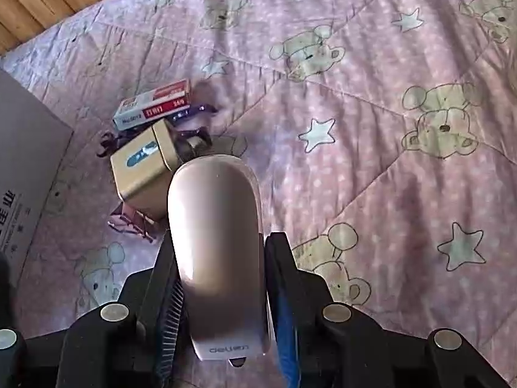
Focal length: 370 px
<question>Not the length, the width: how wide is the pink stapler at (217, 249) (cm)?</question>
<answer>approximately 2.3 centimetres</answer>
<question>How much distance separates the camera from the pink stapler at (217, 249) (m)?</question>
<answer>approximately 0.092 metres</answer>
